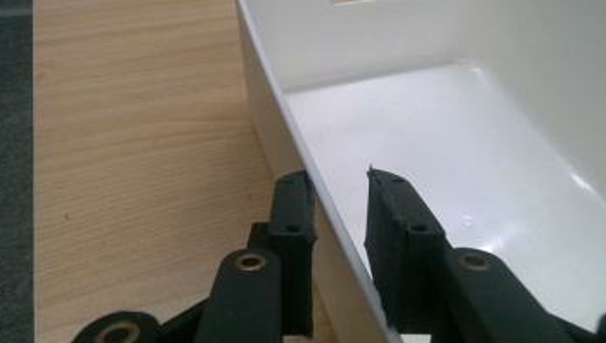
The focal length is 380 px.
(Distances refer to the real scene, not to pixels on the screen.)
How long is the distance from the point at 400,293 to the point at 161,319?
128 millimetres

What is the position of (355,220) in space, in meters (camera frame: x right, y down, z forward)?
(0.028, 0.027, 0.202)

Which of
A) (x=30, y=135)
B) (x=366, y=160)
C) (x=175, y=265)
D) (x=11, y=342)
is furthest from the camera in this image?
(x=30, y=135)

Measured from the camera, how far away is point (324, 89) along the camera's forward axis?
0.26 meters

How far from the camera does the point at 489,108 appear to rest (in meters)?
0.26

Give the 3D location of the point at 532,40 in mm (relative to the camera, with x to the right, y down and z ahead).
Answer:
(145, -82, 238)

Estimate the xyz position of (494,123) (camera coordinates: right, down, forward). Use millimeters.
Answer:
(127, -31, 249)

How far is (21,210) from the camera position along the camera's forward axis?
841 millimetres

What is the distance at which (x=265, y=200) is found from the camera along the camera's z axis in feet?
0.68

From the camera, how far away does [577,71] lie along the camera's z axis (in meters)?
0.22

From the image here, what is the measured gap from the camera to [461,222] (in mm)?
206

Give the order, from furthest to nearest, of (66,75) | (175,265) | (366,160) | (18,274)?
(18,274), (66,75), (366,160), (175,265)

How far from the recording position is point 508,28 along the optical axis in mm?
251

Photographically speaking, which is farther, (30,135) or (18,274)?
(30,135)

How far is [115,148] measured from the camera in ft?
0.71

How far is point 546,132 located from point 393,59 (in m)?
0.11

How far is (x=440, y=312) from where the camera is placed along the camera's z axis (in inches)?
2.80

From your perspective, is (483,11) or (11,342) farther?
(11,342)

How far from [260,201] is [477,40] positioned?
7.60 inches

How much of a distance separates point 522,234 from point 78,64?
29.8 cm

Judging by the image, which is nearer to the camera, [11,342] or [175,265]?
[175,265]

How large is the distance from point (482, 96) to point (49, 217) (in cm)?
27.5

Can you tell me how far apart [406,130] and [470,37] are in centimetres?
9.1
